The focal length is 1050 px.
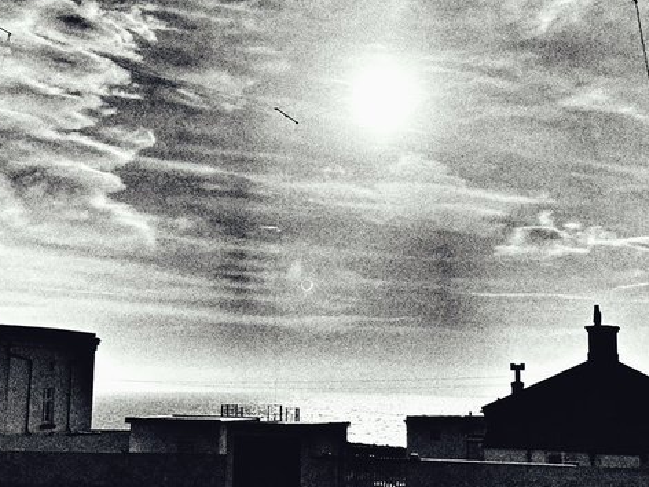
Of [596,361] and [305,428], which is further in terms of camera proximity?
[596,361]

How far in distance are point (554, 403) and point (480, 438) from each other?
6.60 metres

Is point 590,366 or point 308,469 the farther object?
point 590,366

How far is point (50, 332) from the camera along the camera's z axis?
38.6m

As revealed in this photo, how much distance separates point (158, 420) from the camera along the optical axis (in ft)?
134

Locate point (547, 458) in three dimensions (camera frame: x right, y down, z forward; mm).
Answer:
(9078, 8734, 42751)

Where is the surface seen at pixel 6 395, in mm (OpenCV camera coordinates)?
(-11110, 5309, 37056)

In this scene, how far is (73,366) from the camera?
4076 cm

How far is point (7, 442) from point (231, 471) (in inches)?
368

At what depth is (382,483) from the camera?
3277cm

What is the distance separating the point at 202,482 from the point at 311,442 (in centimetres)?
354

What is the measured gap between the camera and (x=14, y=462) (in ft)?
108

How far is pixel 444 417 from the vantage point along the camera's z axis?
169ft

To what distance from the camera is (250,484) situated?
3253 centimetres

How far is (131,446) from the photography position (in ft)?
136

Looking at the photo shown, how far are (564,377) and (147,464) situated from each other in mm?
19514

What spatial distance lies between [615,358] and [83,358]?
22226 millimetres

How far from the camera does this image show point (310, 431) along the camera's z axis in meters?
33.2

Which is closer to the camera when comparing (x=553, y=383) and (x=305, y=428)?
(x=305, y=428)

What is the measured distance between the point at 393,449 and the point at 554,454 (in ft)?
46.6

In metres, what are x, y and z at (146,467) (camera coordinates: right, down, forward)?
(-5.50, 6.91, 32.84)
